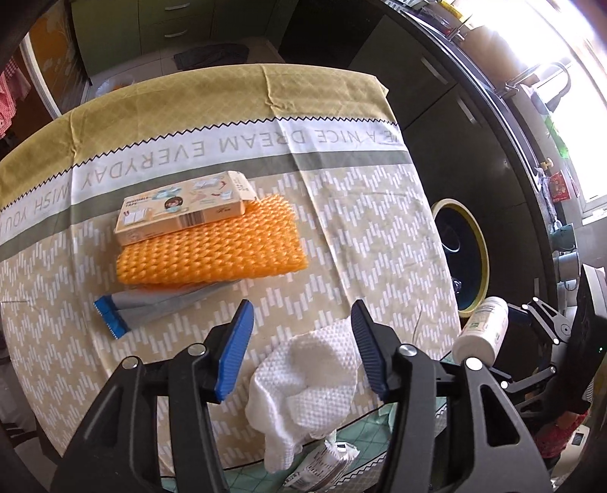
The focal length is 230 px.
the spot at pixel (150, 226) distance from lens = 5.4 inches
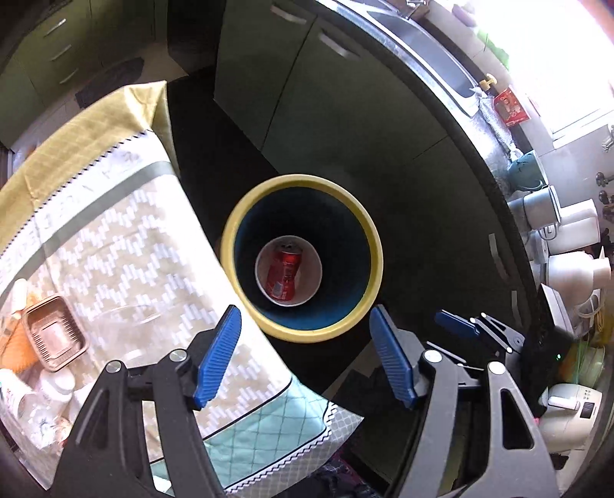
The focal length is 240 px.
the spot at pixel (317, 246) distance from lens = 18.2 inches
